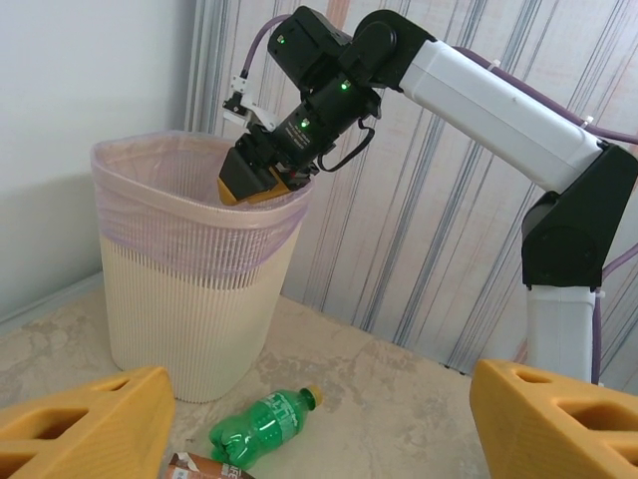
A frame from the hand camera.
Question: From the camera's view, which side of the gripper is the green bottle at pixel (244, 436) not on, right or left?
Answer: Right

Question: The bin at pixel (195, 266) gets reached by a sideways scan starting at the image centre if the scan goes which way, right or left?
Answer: Left

